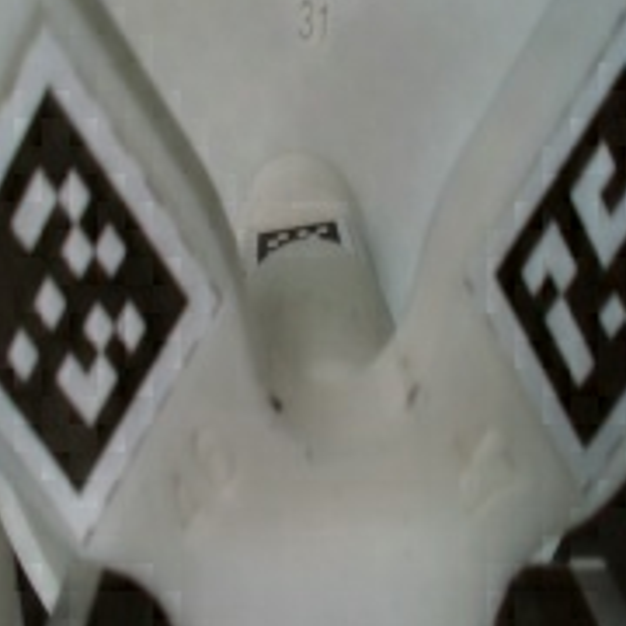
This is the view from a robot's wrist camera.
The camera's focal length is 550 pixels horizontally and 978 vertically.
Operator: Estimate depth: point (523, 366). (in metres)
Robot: Point (523, 366) sits about 0.070 m away.
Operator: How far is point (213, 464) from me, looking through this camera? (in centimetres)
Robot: The camera is 6.7 cm from point (213, 464).
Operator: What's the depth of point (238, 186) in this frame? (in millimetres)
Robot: Point (238, 186) sits about 169 mm away.
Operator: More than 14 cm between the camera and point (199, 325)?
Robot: nope
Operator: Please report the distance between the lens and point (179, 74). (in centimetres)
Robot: 16.1 cm, roughly.
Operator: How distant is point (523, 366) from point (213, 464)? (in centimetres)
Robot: I'd say 3.9 cm.
